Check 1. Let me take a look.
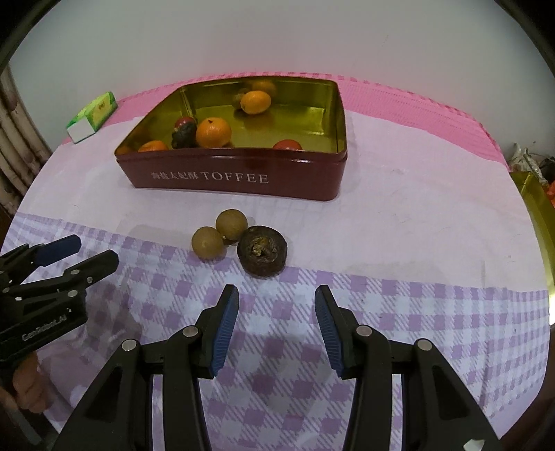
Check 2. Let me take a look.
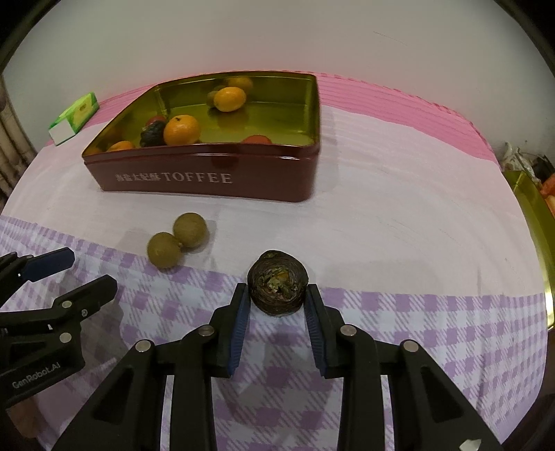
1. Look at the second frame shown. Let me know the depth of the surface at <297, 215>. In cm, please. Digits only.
15.8
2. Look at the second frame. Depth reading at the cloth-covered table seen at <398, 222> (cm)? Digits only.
15.5
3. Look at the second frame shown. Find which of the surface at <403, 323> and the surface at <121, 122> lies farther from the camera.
surface at <121, 122>
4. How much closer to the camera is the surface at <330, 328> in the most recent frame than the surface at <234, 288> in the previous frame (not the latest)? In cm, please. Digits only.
3.0
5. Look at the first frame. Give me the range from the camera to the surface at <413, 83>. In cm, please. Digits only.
29.1
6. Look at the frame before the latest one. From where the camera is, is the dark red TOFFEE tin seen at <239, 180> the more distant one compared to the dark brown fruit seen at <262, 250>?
Yes.
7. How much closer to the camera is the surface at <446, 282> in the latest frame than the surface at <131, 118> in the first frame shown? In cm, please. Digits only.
19.2
